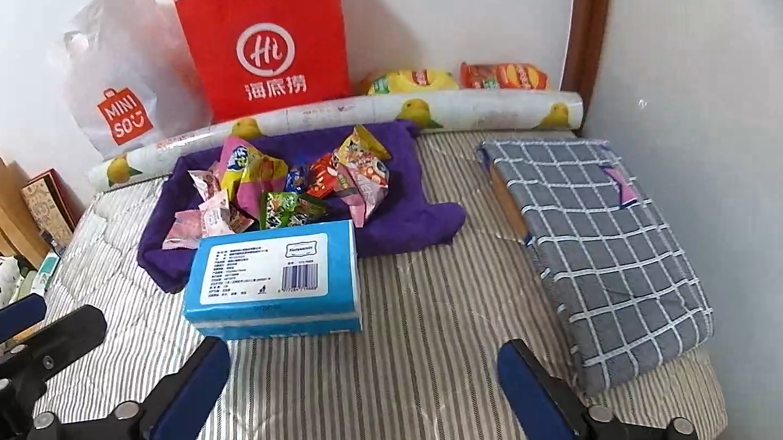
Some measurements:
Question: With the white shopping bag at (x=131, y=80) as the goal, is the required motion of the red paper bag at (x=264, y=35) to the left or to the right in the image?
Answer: left

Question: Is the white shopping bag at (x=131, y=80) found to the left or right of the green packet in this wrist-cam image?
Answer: left

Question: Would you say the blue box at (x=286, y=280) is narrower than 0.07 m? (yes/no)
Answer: no

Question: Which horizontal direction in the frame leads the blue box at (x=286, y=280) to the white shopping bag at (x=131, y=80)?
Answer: left

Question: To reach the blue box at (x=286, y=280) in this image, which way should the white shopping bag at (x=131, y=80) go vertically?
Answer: down

